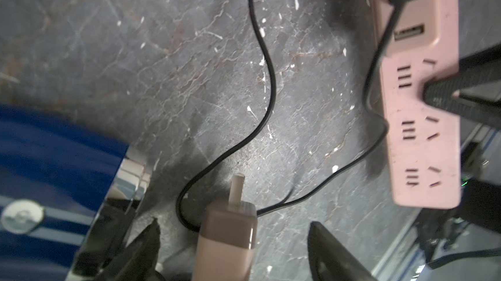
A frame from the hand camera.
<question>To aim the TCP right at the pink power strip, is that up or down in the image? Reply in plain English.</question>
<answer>I'd say up.</answer>
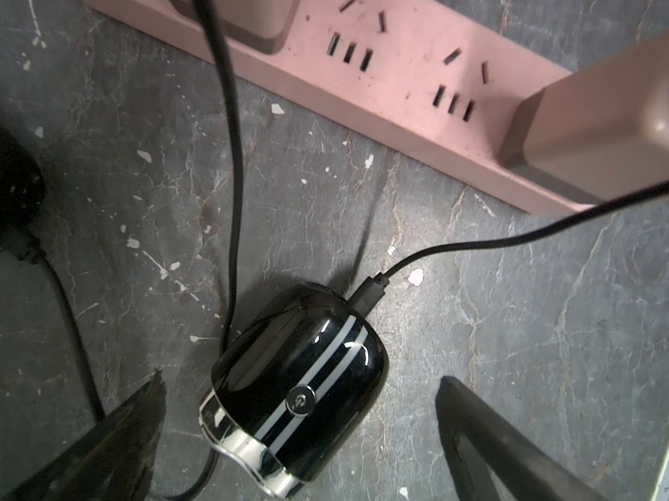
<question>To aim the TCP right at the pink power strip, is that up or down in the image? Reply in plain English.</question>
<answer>I'd say up.</answer>
